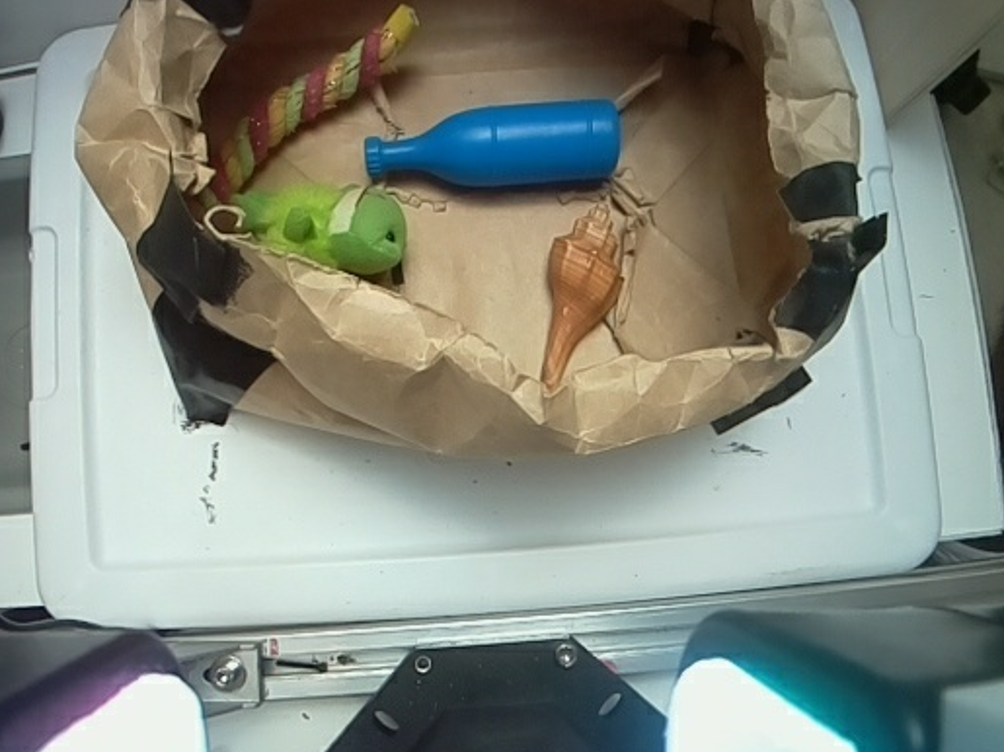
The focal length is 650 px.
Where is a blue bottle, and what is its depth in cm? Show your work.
Pixel: (529, 143)
Edge pixels: (365, 155), (620, 138)
Size in pixels = √((620 − 365)² + (155 − 138)²) = 256 px
Actual size ≈ 11.6 cm
Distance from the camera = focal length × actual size ÷ size in pixels = 650 × 11.6 ÷ 256 = 29.5 cm
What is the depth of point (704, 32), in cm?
28.2
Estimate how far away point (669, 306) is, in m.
0.29
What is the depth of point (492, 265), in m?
0.30
